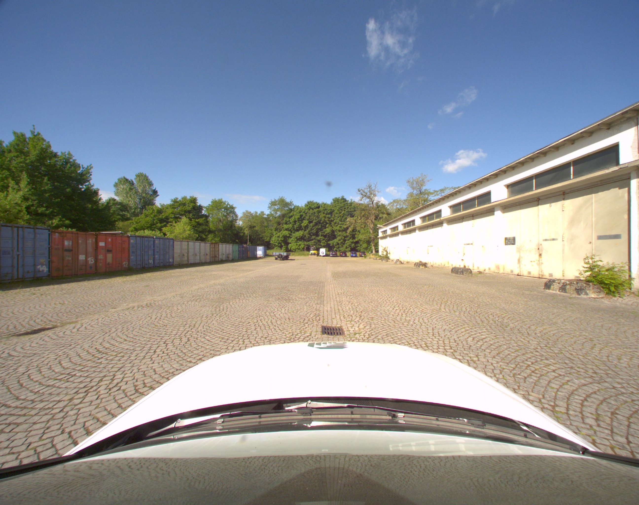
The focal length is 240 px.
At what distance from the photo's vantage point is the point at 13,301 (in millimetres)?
7182

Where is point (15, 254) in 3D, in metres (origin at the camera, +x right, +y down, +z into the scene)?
(-14.04, 0.16, 10.89)

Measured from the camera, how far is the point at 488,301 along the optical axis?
6.62 m

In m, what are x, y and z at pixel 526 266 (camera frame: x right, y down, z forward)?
(9.89, 0.74, 11.69)

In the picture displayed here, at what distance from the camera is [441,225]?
20.3m

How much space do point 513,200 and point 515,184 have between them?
0.88 metres

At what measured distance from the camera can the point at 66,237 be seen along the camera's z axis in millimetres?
13080

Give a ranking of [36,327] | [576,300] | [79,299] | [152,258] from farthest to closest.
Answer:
[152,258]
[79,299]
[576,300]
[36,327]

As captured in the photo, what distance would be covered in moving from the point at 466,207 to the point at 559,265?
7581mm

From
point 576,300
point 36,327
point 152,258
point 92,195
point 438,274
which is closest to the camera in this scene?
point 36,327

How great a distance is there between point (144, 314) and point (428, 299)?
747 centimetres

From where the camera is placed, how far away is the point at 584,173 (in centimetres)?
902

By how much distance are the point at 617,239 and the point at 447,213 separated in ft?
37.0

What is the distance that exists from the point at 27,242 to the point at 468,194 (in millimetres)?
24532

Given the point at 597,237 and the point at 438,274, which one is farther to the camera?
the point at 438,274

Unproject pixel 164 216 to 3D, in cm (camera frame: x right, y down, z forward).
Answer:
(-3443, -740, 5159)

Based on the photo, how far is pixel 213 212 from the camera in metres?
63.9

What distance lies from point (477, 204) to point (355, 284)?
424 inches

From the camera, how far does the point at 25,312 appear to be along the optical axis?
609 centimetres

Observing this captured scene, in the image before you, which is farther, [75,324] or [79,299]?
[79,299]

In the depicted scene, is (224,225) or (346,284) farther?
(224,225)

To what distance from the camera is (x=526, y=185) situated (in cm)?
1170

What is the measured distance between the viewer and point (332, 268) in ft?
69.1
